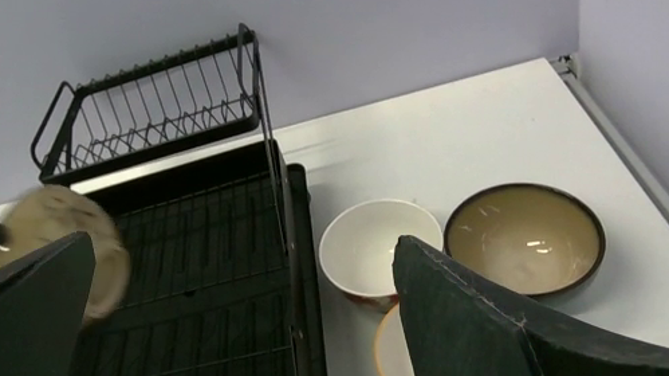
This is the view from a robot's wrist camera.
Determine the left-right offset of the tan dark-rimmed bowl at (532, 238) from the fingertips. 25.2 cm right.
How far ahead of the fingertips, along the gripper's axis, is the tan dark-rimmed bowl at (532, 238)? About 18.5 cm.
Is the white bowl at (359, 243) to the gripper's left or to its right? Right.
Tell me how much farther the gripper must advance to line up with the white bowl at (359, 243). About 21.5 cm.
